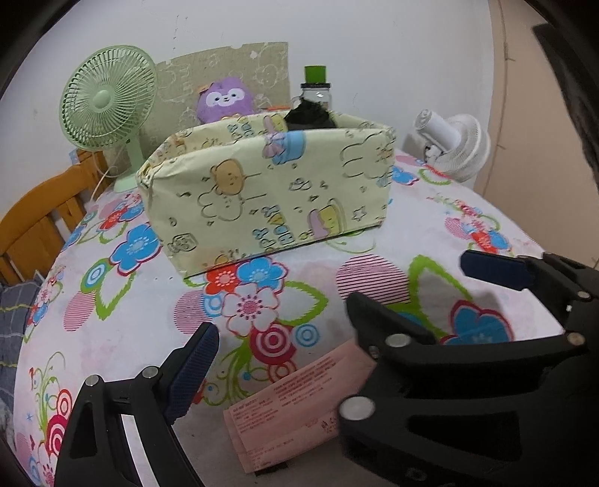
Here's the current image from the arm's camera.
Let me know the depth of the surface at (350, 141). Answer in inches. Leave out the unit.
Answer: 5.7
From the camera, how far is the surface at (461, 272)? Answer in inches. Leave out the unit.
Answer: 6.7
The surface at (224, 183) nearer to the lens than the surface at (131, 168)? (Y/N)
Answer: Y.
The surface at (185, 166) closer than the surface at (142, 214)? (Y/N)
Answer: Y.
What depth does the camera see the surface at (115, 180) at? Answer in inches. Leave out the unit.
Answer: 17.0
